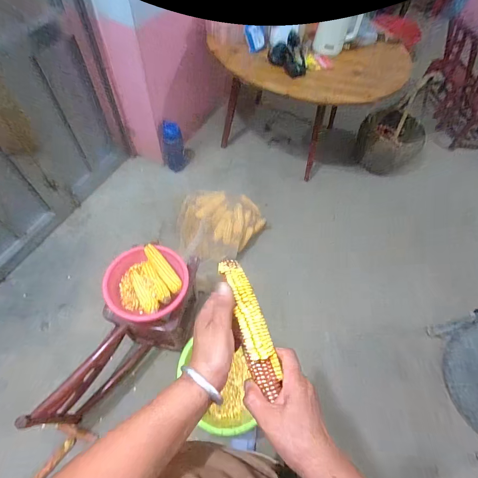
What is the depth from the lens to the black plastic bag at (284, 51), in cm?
138.4
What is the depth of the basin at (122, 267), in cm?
101.1
